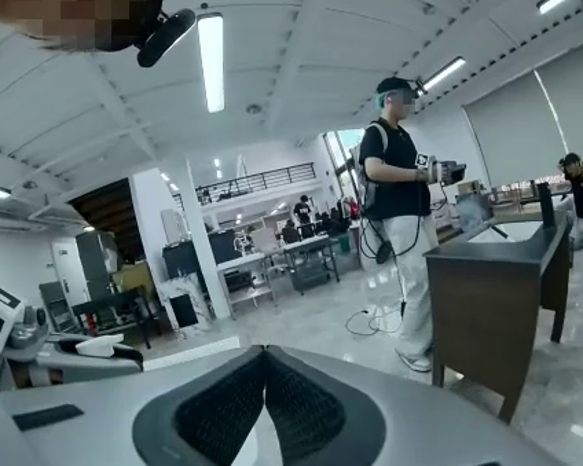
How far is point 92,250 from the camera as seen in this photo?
2.601 m

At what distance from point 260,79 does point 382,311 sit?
9.787 feet

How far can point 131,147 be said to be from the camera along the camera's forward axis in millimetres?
2517

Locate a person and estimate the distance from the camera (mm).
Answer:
[400, 215], 1056 mm

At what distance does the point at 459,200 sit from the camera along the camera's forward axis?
3.670 metres

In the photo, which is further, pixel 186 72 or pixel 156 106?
pixel 156 106

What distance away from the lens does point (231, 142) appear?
3.202m

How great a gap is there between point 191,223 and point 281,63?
2471 mm

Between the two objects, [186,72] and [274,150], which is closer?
[186,72]

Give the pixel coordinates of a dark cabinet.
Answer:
(503,289)

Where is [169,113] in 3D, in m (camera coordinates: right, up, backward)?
(-1.533, 1.584, -2.225)

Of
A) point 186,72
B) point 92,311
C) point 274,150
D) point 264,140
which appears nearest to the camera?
point 186,72

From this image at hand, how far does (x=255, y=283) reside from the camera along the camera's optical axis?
3.449 meters

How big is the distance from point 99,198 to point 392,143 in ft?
14.969

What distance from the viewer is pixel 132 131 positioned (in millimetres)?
1979

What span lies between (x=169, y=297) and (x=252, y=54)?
3053 mm

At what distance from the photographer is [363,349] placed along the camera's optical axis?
1.415m

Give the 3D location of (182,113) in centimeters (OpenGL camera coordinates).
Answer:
(-141.2, 162.2, -233.5)

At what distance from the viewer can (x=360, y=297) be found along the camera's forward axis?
7.944 feet
